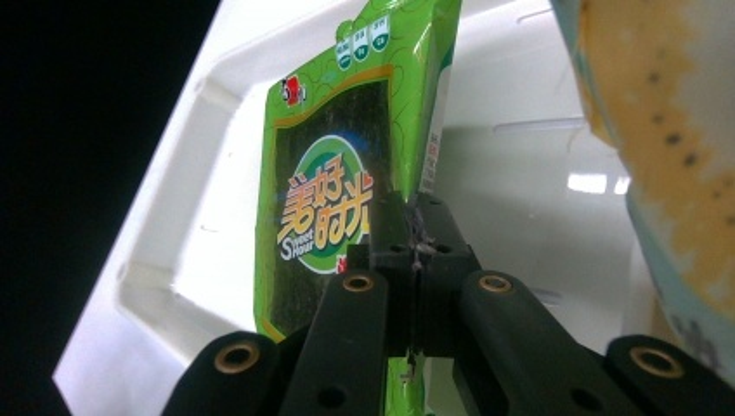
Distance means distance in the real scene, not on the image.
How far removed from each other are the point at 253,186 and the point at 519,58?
0.626 ft

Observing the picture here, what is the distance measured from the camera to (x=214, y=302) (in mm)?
257

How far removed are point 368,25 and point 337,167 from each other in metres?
0.055

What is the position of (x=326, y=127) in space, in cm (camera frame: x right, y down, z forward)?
(-1.7, -3.6, 16.4)

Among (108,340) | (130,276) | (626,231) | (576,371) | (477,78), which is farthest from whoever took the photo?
(108,340)

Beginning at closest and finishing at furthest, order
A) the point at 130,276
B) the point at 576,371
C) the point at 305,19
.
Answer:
the point at 576,371 < the point at 305,19 < the point at 130,276

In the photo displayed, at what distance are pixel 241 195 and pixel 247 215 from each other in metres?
0.022

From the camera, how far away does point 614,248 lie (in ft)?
0.385

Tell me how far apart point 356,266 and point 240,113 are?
0.277 meters

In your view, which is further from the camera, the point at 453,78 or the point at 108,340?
the point at 108,340

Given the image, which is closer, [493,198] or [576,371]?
[576,371]

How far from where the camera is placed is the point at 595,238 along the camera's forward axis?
4.81 inches

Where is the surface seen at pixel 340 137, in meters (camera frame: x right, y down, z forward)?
(-0.011, -0.029, 0.156)

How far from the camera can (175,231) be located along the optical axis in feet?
0.997

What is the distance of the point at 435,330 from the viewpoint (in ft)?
0.265

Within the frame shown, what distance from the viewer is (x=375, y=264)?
81 mm

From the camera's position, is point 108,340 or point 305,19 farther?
point 108,340

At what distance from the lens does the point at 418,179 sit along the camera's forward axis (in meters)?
0.113

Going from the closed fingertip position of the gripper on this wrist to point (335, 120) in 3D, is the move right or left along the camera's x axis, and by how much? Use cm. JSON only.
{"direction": "left", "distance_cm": 2.2}

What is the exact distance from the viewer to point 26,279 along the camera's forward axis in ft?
1.514

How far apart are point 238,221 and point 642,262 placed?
0.775ft

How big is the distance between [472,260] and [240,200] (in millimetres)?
232

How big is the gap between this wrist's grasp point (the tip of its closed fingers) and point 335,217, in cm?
4.3

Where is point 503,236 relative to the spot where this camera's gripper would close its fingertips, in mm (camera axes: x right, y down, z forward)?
(43, 2, 31)

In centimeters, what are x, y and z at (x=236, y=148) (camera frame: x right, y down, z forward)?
(-10.6, -5.0, 30.9)

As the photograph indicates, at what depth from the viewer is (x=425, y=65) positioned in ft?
0.358

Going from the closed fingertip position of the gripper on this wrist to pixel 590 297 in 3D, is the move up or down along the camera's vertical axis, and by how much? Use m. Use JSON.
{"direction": "down", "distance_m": 0.020}
